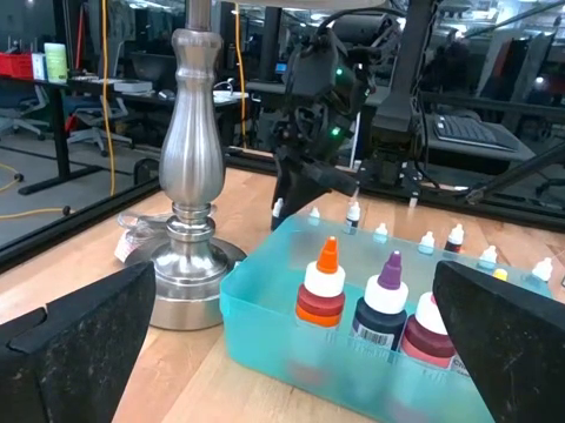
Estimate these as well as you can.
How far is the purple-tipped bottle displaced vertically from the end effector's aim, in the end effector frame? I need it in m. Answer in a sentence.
On the wrist cam picture, the purple-tipped bottle is away from where the fingers aim, vertically, by 0.094 m down.
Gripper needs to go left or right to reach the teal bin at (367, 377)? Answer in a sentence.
For alignment with the teal bin, the direction of travel is right.
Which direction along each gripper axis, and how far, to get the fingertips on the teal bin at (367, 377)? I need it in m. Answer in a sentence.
The gripper should go 0.060 m right, 0.134 m down and 0.106 m forward.
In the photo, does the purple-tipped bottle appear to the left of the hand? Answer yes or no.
No.
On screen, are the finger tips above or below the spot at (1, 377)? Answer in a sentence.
The finger tips appear above the spot at (1, 377) in the photo.
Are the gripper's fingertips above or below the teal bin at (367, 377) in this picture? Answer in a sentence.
The gripper's fingertips appear above the teal bin at (367, 377) in the picture.
